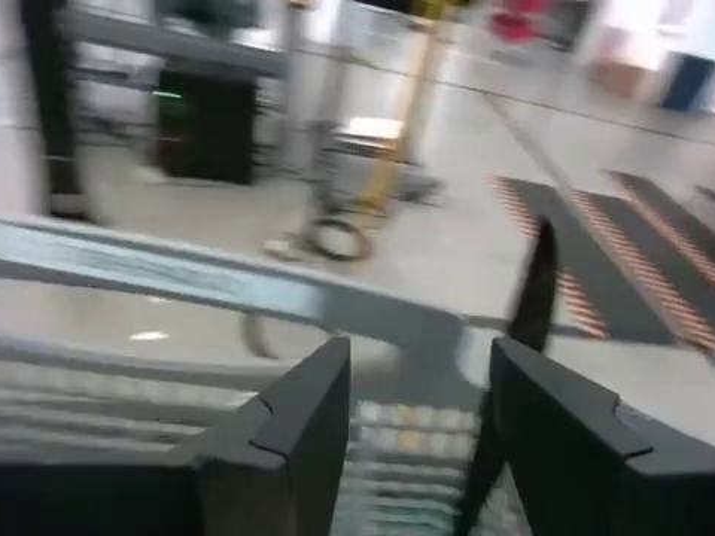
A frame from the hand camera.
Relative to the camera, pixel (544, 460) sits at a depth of 0.08 meters.
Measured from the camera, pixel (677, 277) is 2.46 meters away.
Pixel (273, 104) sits 2.27 meters from the camera.
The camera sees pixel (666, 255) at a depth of 2.64 meters.
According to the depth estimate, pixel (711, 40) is 4.58 meters from the camera.
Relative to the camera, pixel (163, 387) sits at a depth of 0.19 meters.
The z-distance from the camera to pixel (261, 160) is 2.40 meters.
